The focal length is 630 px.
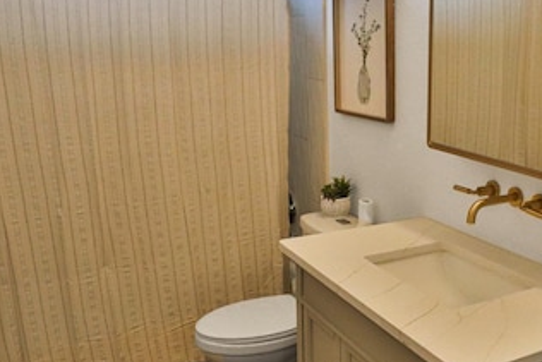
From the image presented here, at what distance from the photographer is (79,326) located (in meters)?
2.72

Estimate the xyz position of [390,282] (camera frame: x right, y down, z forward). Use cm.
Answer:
(30, 26, 160)

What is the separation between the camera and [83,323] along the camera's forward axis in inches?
107

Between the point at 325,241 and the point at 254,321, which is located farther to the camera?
the point at 254,321

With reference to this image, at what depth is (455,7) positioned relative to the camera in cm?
174

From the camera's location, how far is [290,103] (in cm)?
312

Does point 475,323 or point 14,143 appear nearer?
point 475,323

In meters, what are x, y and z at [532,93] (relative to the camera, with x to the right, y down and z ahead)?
(0.65, -0.22, 1.49)

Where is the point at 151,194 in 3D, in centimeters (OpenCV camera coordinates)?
(-47, 5, 270)

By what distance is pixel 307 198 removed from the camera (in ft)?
10.1

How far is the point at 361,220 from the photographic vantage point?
244cm

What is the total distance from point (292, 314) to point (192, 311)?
1.89ft

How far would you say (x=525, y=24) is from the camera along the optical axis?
1.49 meters

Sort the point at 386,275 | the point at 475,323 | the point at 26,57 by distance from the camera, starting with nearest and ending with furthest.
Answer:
the point at 475,323, the point at 386,275, the point at 26,57

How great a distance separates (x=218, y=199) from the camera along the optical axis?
2.80 metres

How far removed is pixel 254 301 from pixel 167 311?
0.43 meters

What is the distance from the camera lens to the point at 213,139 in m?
2.73

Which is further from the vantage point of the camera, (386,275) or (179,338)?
(179,338)

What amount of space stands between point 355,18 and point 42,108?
3.95 ft

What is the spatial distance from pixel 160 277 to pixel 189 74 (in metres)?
0.86

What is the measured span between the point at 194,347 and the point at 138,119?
1.03m

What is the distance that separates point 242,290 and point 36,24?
1.36 meters

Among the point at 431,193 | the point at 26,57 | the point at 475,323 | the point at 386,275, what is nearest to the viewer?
the point at 475,323
